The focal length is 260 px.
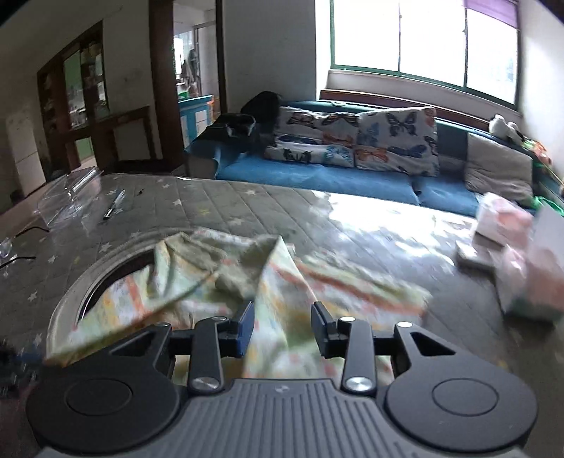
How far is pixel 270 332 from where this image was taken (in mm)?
234

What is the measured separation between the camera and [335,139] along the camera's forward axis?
5.435ft

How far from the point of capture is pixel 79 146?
2.90 m

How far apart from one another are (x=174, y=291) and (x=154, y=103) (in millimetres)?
2693

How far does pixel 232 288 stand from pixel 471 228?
445mm

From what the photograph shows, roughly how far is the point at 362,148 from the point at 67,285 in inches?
67.90

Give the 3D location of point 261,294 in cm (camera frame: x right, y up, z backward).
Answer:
(-2.1, -5.2, -26.7)

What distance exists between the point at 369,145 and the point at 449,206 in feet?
2.26

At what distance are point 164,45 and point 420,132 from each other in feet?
8.21

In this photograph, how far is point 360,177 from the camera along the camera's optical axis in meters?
1.44

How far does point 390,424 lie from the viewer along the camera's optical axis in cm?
4.1

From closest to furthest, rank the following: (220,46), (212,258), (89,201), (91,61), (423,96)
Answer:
(212,258), (89,201), (220,46), (423,96), (91,61)

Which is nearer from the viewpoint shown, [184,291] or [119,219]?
[184,291]

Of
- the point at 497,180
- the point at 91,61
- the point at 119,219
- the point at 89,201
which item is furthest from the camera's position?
the point at 91,61

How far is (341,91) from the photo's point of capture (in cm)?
186.7

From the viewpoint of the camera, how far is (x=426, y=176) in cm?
149.4

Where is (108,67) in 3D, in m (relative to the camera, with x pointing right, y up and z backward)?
(-2.020, 2.075, -2.032)

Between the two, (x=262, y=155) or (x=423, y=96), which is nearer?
(x=262, y=155)

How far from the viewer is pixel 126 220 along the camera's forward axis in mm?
455

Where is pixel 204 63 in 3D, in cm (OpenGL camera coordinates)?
(-123.0, 292.7, -337.5)

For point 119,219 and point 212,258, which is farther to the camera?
point 119,219

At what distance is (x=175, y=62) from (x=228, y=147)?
1.70 metres

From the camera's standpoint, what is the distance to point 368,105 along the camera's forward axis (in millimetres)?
1729
